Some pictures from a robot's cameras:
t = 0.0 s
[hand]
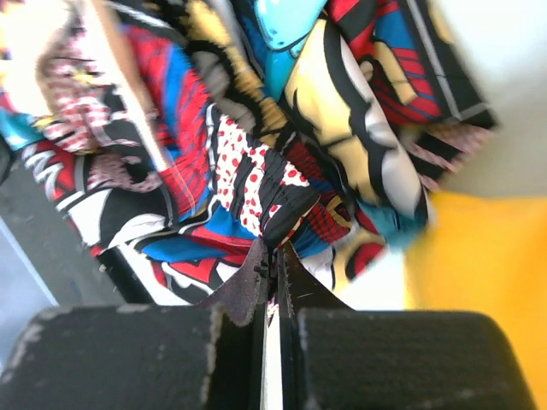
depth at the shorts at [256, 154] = 5.5 inches.
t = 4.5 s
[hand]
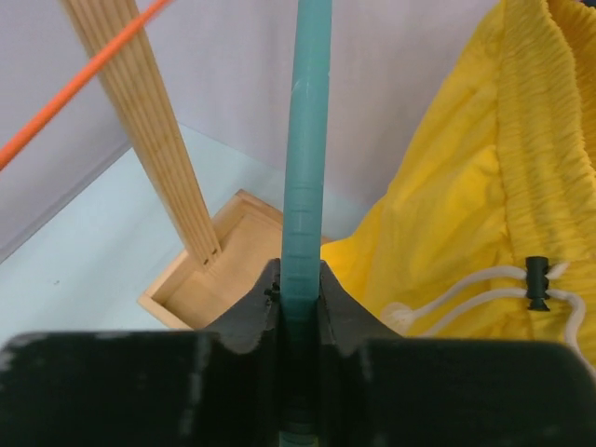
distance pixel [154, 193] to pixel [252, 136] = 8.3 inches.
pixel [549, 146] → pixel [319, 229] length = 5.4 inches.
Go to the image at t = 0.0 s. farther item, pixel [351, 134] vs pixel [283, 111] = Pixel [283, 111].
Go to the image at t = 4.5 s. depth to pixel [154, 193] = 26.4 inches.
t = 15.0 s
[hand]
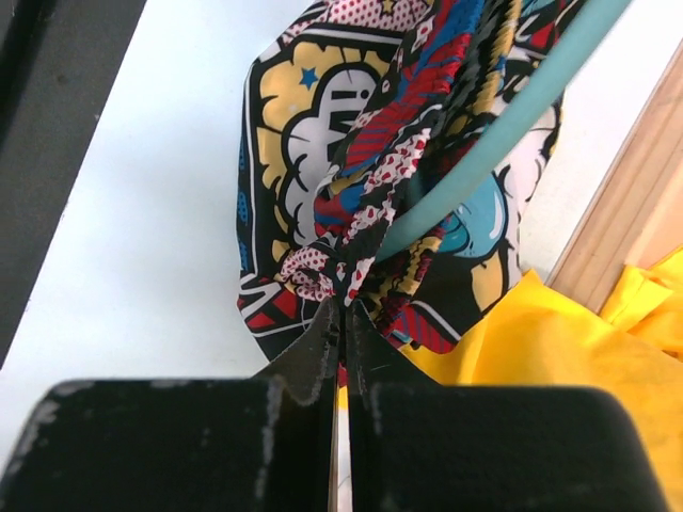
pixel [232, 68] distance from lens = 8.7 inches.
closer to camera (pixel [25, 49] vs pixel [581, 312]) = Pixel [25, 49].
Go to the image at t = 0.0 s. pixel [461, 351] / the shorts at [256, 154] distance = 4.6 inches.
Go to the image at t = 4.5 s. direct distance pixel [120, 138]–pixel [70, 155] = 4.4 inches.
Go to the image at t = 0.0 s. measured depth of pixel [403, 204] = 4.9 inches.
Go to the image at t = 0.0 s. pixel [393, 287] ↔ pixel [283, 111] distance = 4.2 inches.
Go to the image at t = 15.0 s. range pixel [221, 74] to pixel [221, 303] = 5.1 inches.
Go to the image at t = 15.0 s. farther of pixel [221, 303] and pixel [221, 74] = Pixel [221, 303].
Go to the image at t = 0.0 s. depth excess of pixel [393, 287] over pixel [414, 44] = 2.4 inches.
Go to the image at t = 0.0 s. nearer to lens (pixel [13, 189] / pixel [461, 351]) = Pixel [461, 351].
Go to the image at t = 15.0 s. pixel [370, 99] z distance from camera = 8.3 inches.
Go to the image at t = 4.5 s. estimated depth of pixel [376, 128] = 19.4 inches.
